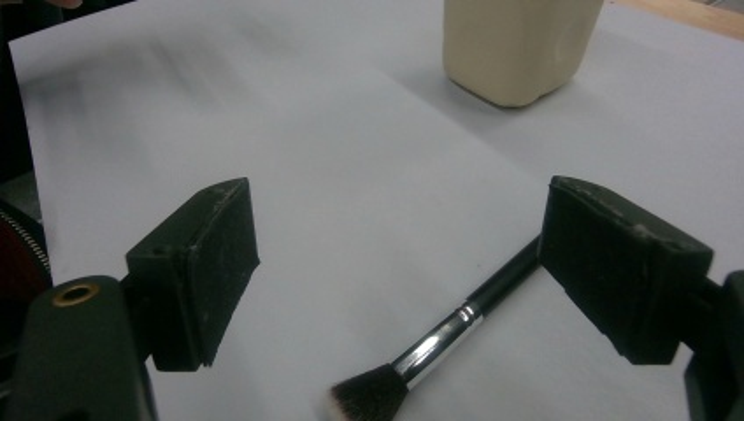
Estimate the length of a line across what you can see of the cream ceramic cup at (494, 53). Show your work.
True size ≈ 9.4 cm
Edges: (443, 53), (583, 53)
Size in the image = 583 - 443 = 140 px
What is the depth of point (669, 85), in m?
0.264
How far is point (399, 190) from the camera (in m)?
0.228
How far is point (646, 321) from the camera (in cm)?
7.3
